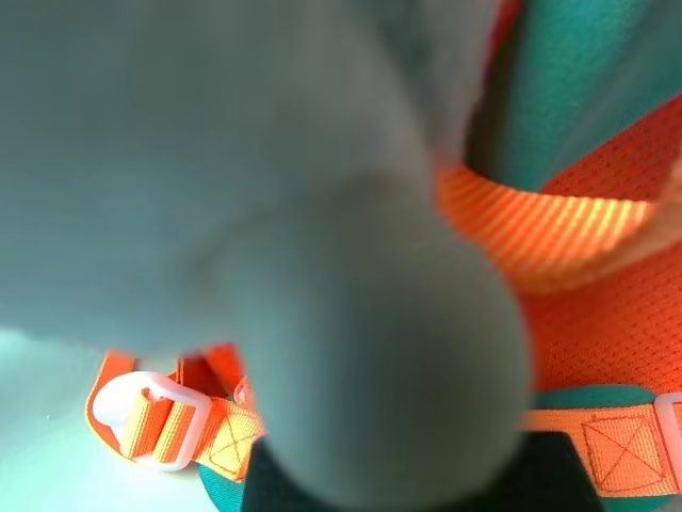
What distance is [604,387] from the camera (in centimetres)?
9.3

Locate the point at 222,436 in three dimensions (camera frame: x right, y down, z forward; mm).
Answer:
(-34, 54, 124)

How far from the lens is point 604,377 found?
0.093m

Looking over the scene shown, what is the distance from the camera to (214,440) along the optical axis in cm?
12.5

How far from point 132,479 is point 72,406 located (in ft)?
0.200

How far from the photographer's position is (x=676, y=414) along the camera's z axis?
3.55 inches

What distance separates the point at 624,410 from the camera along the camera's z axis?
0.091m

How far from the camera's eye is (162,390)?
0.121 meters

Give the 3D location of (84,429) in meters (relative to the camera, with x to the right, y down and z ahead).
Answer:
(-0.130, 0.090, 0.215)

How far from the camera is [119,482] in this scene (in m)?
0.194

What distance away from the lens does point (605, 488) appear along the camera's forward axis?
3.54 inches

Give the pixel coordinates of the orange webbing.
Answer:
(553,229)
